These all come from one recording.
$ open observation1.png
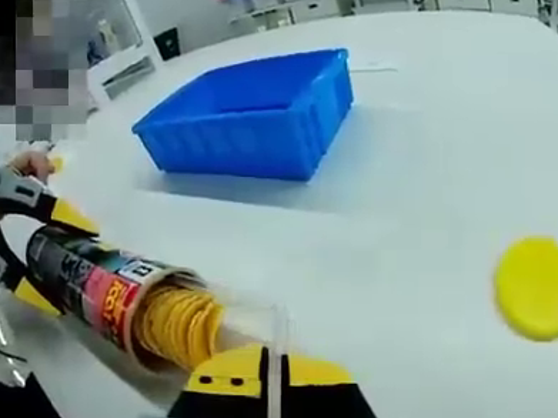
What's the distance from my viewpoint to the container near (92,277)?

15.7 cm

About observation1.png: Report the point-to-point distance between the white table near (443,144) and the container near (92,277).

30.7 cm

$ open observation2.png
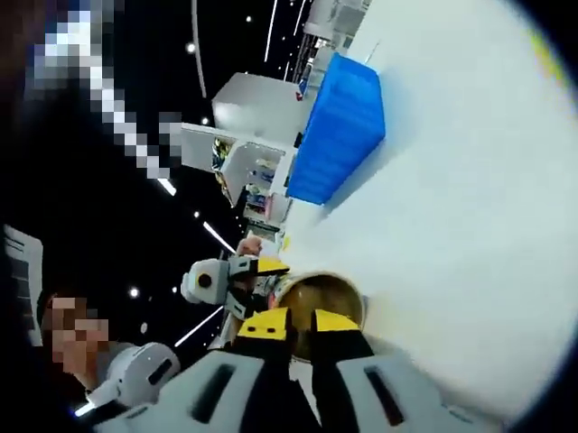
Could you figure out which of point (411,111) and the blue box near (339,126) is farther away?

the blue box near (339,126)

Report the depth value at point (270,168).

140.4 cm

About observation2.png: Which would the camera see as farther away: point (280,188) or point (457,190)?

point (280,188)

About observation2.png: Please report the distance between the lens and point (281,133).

285.0 cm

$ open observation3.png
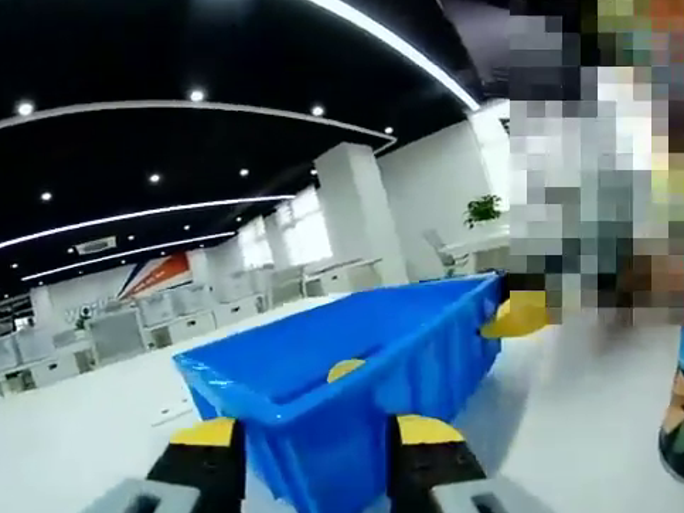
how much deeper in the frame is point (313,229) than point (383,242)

154.4 cm

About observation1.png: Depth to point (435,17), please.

63.8 cm

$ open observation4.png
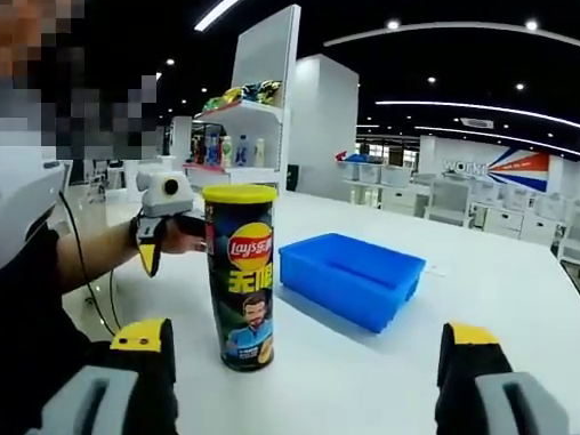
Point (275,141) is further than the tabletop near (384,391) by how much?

120.8 cm

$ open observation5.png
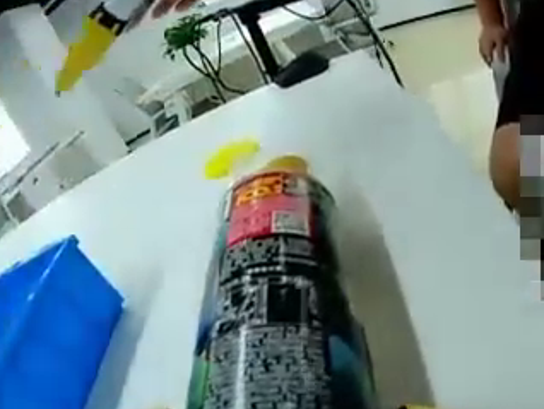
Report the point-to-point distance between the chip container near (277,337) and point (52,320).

18.9 cm

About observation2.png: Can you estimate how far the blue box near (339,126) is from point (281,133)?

297.2 cm

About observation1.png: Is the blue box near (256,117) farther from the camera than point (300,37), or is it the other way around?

point (300,37)

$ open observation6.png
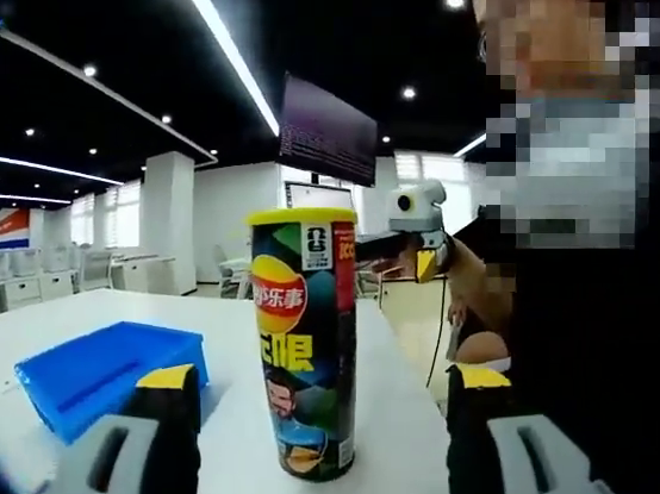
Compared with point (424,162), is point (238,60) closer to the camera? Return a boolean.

true

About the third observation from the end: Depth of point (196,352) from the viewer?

26.4 cm

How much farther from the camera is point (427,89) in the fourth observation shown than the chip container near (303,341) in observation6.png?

379.9 cm

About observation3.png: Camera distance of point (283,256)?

652.8 cm

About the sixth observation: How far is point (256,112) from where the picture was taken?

326.1 cm

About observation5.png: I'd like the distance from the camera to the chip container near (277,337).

9.8 cm

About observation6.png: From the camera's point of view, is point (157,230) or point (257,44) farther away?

point (157,230)

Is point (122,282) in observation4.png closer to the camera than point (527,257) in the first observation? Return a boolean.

false

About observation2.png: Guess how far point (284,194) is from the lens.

122.7 cm

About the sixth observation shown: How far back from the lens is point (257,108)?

317.3 cm

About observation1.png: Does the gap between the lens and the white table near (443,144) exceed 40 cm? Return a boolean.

false

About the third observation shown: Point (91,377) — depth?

54.7 cm

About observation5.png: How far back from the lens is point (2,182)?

447.8 cm

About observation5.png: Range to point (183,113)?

214.6 cm

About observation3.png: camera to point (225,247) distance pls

622.9 cm

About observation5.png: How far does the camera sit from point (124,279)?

31.8 cm

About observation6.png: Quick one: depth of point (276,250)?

12.8 cm

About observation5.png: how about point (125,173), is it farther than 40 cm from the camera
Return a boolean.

true

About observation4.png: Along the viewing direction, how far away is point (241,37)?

163.2 cm

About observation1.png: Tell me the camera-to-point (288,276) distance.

20.6 cm

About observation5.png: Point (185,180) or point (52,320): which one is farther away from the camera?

point (185,180)

